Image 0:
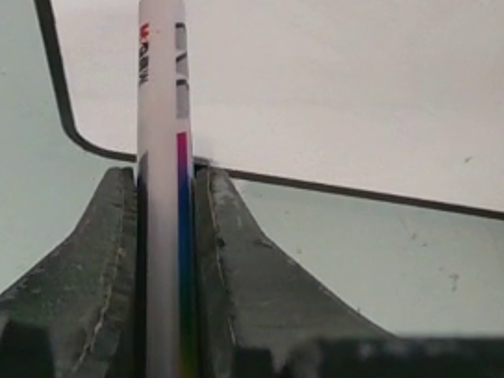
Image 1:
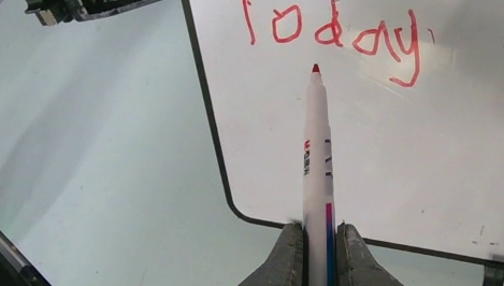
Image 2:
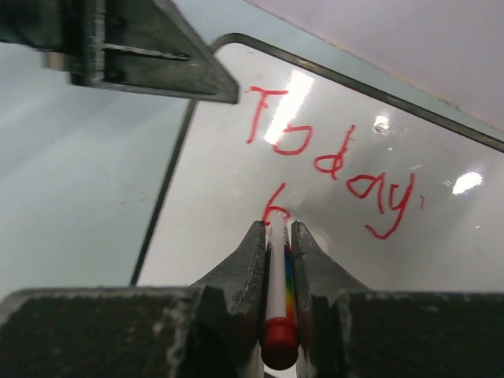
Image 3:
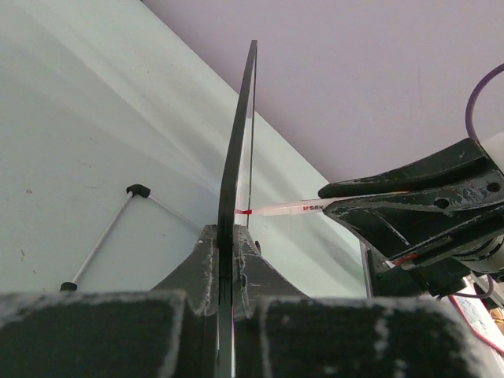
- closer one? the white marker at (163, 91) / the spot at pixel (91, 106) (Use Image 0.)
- I'd say the white marker at (163, 91).
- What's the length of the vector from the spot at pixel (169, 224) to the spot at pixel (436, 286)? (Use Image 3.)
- Just about 44 cm.
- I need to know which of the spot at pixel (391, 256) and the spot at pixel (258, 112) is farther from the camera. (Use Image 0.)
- The spot at pixel (391, 256) is the farther one.
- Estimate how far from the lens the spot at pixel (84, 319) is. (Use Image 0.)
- About 8 cm from the camera.
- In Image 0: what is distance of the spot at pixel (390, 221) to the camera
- I'd say 36 cm.
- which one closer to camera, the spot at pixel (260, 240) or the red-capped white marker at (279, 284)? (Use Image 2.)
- The red-capped white marker at (279, 284) sits closer.
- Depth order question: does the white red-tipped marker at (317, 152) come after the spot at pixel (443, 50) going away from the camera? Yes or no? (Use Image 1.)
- no
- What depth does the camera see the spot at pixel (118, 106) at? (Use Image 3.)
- About 42 cm.
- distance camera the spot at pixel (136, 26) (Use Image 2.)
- The camera is 20 cm from the spot at pixel (136, 26).
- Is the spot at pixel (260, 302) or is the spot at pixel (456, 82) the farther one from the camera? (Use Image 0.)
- The spot at pixel (456, 82), I'd say.
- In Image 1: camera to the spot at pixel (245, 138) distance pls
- 34 cm from the camera.
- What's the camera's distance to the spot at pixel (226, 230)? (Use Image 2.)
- Looks like 23 cm.
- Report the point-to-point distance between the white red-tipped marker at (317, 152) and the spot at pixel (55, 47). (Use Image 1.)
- I'd say 51 cm.
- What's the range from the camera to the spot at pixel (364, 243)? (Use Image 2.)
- Estimated at 20 cm.
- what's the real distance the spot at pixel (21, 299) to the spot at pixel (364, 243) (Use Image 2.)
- Best guess: 19 cm.
